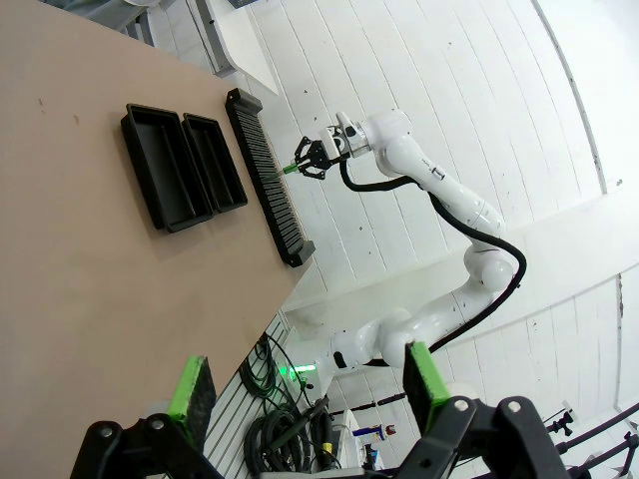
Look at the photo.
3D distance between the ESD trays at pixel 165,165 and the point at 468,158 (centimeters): 181.9
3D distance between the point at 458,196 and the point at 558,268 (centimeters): 153.3
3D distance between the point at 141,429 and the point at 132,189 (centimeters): 40.7
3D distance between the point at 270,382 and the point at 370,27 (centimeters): 194.1
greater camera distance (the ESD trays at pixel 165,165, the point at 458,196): point at 458,196
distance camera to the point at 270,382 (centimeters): 88.4
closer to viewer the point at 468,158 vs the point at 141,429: point at 141,429
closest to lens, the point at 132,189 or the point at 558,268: point at 132,189
